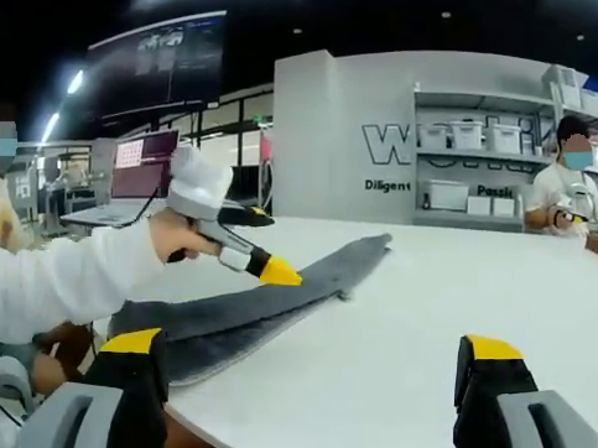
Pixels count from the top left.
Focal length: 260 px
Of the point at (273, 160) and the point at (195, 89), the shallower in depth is the point at (195, 89).
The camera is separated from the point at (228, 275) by 0.55 metres.
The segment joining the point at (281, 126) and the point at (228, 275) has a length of 2.84 metres.
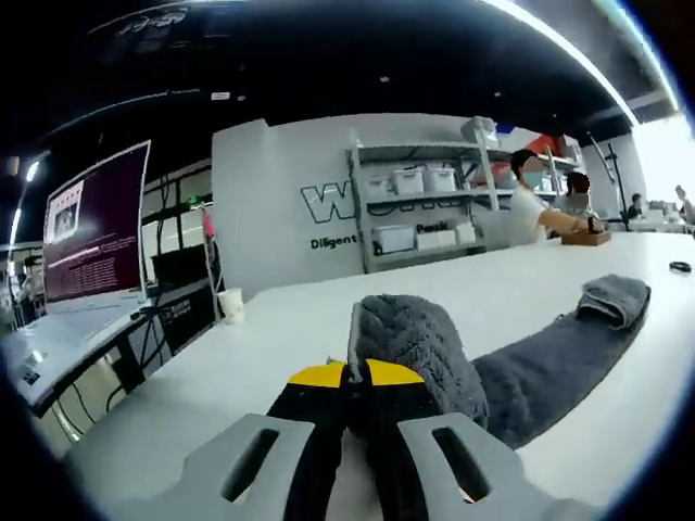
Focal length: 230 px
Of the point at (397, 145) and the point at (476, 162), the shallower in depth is the point at (397, 145).
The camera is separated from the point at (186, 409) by 0.19 metres.
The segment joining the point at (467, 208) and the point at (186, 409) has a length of 3.26 metres.
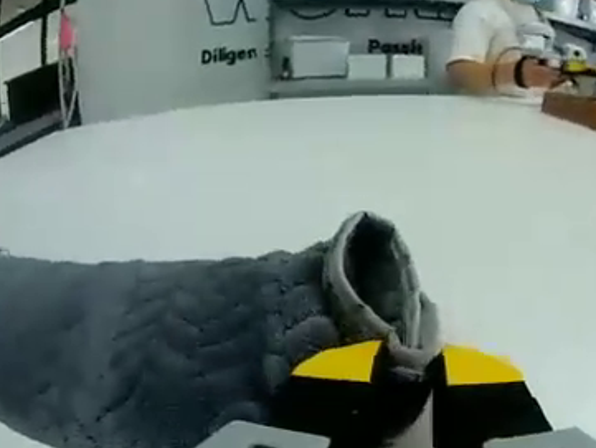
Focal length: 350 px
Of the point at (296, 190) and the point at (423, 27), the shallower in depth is the point at (296, 190).
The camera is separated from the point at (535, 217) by 0.24 metres.
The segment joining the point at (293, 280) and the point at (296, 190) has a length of 0.19 metres.
